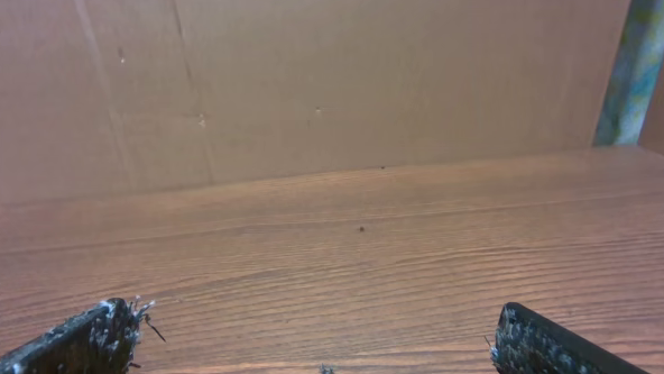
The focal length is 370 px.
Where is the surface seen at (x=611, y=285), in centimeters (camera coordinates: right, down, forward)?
(26.0, 9.2, 34.2)

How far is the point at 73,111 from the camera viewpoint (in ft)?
1.871

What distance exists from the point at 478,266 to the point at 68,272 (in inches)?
18.79

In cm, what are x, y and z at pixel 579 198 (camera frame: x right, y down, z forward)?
(32.6, 1.5, 48.6)

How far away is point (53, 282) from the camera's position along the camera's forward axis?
0.416 meters

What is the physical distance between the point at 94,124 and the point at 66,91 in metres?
0.061

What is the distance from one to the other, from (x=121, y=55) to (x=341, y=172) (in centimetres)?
38.9

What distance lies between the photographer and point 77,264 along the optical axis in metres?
0.446

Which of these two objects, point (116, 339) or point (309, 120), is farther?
point (309, 120)

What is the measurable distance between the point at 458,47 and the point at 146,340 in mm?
553

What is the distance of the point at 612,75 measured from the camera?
1.907 feet

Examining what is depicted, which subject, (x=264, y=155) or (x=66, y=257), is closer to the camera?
(x=66, y=257)

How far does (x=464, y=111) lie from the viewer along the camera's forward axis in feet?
1.957

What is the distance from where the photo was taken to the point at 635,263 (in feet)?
1.201

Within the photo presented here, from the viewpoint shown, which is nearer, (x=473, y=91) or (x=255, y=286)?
(x=255, y=286)

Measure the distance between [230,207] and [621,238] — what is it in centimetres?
49.3

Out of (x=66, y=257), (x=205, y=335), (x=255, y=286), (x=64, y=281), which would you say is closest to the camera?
(x=205, y=335)

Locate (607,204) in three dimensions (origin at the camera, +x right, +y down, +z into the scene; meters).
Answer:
(0.348, 0.023, 0.466)

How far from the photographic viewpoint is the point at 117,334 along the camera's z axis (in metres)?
0.081

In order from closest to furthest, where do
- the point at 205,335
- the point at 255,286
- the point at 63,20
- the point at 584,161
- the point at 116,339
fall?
1. the point at 116,339
2. the point at 205,335
3. the point at 255,286
4. the point at 63,20
5. the point at 584,161

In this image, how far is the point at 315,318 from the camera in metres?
0.336

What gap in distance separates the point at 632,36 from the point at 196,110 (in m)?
0.679

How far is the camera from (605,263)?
1.212 ft
